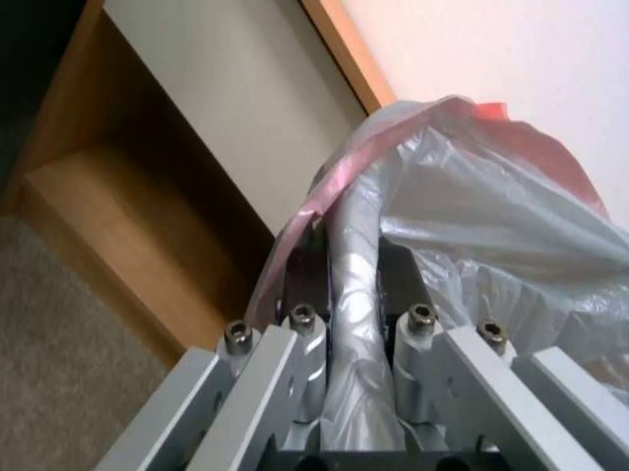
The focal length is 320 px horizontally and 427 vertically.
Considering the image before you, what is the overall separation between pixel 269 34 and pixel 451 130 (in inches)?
8.31

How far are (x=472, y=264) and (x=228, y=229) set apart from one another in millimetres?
542

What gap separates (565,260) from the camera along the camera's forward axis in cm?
14.4

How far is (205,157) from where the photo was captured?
0.65m

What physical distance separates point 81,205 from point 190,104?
0.23 metres

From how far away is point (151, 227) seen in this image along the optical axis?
0.50m

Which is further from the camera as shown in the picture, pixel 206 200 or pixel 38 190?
pixel 206 200

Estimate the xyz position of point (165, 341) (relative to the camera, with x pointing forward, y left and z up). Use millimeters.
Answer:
(461, 218, -115)

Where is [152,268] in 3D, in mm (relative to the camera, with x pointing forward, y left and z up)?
(470, 241, -36)

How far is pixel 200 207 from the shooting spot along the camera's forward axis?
1.973 ft

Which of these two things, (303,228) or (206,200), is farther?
(206,200)

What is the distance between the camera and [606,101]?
22.29 inches

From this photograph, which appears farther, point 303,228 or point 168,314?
point 168,314

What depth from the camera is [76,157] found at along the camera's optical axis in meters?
0.45

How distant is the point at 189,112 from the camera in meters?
0.33

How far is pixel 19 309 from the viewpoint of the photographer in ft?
1.26

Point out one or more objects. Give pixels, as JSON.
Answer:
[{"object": "bag", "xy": [357, 288]}]

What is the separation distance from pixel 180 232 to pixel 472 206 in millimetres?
497
